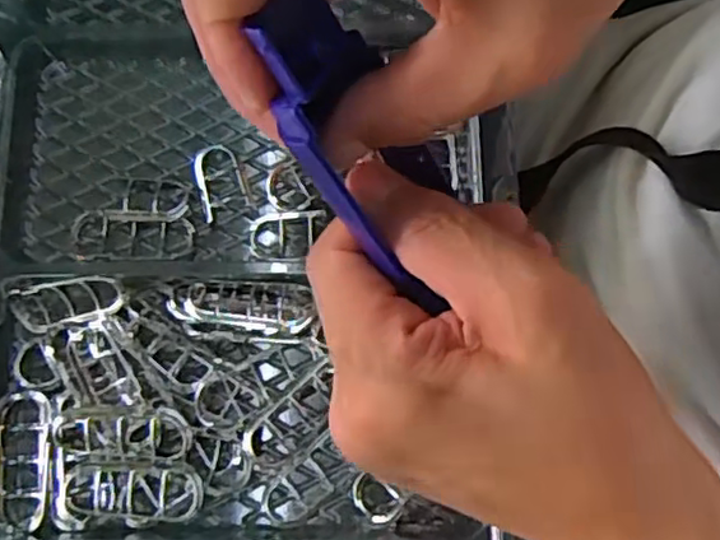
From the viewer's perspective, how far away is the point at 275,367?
0.330m

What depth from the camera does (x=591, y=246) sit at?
1.159ft

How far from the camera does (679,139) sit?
0.333 metres

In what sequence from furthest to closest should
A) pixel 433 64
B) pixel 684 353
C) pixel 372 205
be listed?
1. pixel 684 353
2. pixel 372 205
3. pixel 433 64

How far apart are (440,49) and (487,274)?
0.198 ft

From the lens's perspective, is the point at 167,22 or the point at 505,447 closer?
the point at 505,447

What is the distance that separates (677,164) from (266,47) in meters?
0.197

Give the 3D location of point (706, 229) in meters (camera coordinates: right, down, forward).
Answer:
(0.138, -0.016, 0.313)

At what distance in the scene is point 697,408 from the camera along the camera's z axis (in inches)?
12.50

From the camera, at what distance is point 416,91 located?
20.0 cm

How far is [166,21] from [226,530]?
0.222m

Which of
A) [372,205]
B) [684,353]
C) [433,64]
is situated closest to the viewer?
[433,64]

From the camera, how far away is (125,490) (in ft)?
1.038

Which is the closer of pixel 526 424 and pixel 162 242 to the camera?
pixel 526 424

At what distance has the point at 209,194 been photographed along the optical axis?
1.101ft

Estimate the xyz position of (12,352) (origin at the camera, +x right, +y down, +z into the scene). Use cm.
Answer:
(-14.7, 3.4, 33.0)

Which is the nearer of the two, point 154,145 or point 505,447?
point 505,447

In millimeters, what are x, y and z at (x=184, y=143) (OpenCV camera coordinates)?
(-79, -57, 343)

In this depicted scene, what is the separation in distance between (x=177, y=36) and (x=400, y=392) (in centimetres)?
21.7

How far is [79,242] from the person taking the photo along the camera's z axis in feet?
1.104

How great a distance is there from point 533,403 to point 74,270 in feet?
0.644

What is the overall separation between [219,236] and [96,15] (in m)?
0.121

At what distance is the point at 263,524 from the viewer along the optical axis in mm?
316
